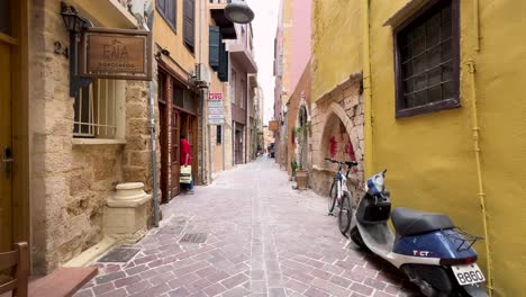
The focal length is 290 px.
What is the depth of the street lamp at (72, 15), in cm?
290.0
